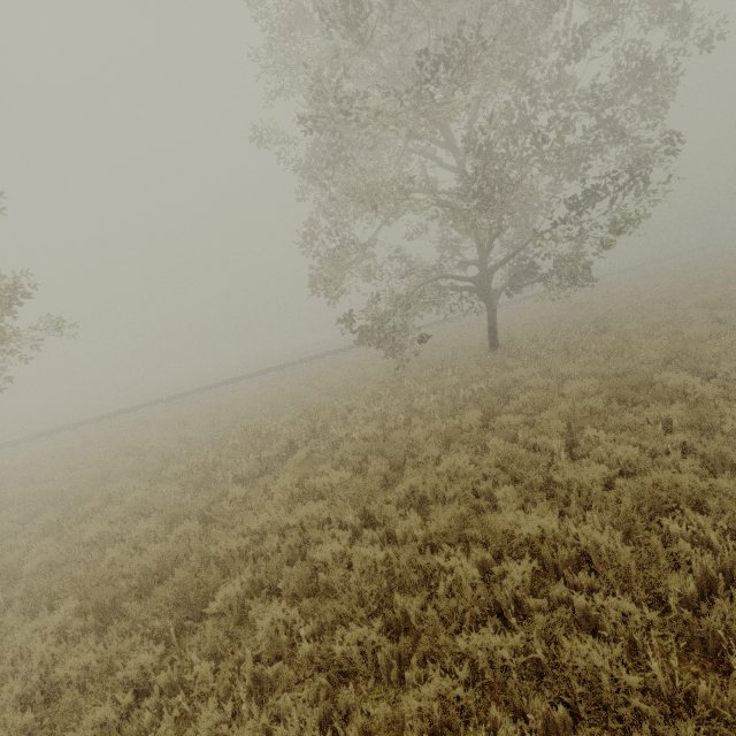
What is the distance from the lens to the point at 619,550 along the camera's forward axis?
3.96m

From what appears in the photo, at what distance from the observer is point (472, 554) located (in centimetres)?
474

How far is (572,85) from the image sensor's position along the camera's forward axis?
11938 millimetres

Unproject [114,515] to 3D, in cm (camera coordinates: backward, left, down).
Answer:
(-882, 608, 354)

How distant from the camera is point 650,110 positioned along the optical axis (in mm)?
11828

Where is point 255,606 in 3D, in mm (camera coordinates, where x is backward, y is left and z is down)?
(-5000, 1523, 3242)

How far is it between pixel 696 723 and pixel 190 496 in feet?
29.7

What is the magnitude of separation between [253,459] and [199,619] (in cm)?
467

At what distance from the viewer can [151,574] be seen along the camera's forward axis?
6.13 metres

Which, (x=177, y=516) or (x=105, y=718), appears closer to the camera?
(x=105, y=718)

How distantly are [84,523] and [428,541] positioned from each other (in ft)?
28.1

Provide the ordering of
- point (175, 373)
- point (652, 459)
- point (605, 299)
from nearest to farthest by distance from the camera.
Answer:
point (652, 459) → point (605, 299) → point (175, 373)

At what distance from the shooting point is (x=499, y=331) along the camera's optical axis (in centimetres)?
2211

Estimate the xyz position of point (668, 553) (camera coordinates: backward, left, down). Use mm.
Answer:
(-4422, -3614, 2232)

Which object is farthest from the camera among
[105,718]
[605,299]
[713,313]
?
[605,299]

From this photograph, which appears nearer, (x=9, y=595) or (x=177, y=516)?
(x=9, y=595)

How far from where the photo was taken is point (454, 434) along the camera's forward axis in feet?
27.3

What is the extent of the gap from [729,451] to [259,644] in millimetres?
6846

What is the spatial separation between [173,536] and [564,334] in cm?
1495

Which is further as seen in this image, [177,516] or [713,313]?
[713,313]

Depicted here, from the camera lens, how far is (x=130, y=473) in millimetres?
11672

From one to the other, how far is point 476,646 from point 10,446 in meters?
27.0

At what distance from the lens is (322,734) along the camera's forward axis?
3.35 meters
